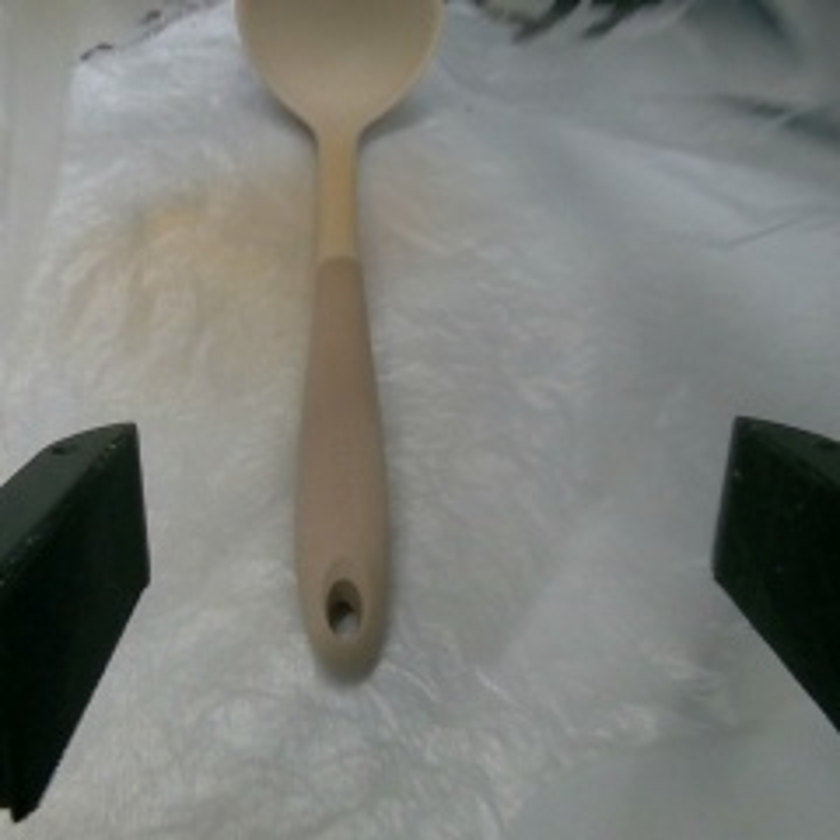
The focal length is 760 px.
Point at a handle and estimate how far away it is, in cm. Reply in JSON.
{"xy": [341, 460], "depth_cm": 19.3}
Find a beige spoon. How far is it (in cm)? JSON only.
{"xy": [341, 50], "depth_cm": 31.1}
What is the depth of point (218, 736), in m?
0.156
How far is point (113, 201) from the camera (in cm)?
27.3
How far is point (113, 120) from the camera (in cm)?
30.7
